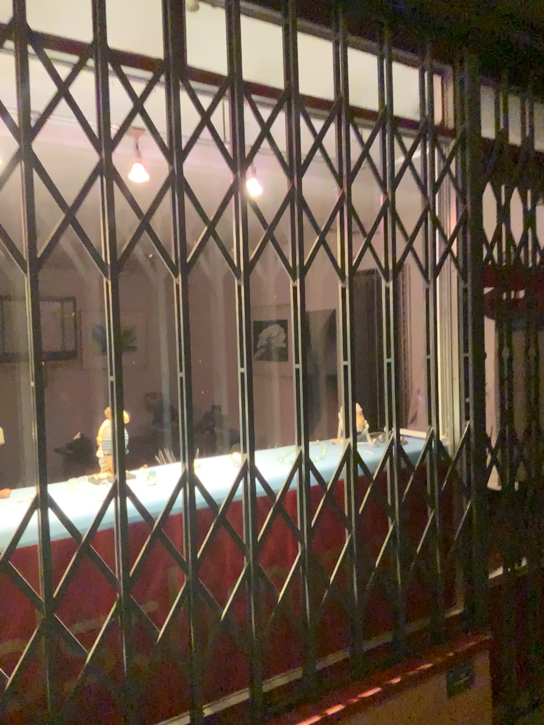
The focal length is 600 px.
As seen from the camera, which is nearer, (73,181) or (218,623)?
(218,623)

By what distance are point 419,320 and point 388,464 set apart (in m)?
1.40

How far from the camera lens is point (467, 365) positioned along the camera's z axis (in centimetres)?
191

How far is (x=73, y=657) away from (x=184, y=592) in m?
0.25

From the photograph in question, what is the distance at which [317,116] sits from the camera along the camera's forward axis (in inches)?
69.3

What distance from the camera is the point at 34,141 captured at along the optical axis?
1833 mm

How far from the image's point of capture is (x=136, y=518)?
128cm

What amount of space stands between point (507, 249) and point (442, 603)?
1.10m

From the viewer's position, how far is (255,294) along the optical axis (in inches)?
165

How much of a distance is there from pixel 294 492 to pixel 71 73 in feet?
3.50

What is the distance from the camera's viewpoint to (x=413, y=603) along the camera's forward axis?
177 cm

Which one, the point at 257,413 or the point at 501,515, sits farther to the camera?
the point at 257,413

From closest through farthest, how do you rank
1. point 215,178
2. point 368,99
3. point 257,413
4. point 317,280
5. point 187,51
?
point 187,51, point 368,99, point 215,178, point 317,280, point 257,413

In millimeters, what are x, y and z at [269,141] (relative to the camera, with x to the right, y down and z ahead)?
(-4, -522, 1483)

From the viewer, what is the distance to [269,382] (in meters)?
4.21

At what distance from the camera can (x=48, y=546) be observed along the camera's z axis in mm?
1161

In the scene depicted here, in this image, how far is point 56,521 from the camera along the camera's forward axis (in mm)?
1218

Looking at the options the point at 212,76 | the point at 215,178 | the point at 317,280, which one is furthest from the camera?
the point at 317,280

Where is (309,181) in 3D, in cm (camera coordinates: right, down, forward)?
(16, -74, 257)

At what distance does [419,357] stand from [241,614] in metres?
1.83

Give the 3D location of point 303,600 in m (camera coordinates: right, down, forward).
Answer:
(0.08, 0.62, 1.53)

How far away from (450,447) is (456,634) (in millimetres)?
539
